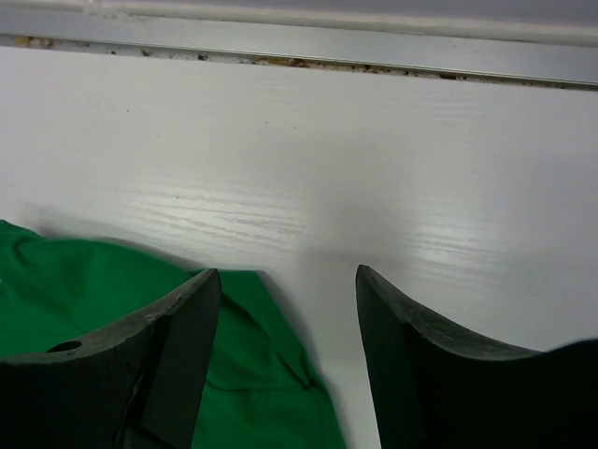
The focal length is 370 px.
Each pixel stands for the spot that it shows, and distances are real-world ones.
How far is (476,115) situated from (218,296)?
6.55 inches

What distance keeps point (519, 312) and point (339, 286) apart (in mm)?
99

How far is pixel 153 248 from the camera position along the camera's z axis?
0.800 feet

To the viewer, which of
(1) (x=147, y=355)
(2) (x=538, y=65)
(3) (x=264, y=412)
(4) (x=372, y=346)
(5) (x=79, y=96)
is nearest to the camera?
(1) (x=147, y=355)

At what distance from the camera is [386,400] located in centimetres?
9.8

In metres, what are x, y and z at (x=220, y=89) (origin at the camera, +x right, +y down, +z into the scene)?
(-0.051, -0.087, 0.233)

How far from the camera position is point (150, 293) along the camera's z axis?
0.749 feet

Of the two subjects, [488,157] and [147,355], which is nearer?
[147,355]

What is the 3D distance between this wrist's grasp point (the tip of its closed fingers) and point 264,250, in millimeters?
81

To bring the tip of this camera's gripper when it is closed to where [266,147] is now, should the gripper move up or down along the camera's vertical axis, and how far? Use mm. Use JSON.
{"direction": "up", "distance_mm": 68}

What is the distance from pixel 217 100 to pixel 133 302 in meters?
0.138

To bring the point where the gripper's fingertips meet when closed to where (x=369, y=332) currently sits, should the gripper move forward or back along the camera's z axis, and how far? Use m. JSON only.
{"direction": "back", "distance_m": 0.028}

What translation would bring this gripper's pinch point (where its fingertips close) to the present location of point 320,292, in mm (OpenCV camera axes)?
(17, 20, 72)

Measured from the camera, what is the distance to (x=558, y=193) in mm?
193

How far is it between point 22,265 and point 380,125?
0.235 meters

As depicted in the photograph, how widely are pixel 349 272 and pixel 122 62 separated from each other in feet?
0.674

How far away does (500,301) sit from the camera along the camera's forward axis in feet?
0.657

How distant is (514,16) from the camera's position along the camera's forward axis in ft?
0.641

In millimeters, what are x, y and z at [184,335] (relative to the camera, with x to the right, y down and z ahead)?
(-32, 30, 102)

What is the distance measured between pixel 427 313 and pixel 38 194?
0.282 metres

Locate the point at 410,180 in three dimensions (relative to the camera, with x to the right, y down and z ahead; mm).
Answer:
(62, -27, 209)

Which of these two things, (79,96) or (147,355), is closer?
(147,355)

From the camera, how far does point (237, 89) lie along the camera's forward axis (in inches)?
9.08

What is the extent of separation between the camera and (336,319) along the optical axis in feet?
0.719

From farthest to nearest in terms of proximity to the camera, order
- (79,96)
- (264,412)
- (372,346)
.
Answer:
(79,96), (264,412), (372,346)

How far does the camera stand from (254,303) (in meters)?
0.223

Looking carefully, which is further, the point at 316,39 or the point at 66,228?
the point at 66,228
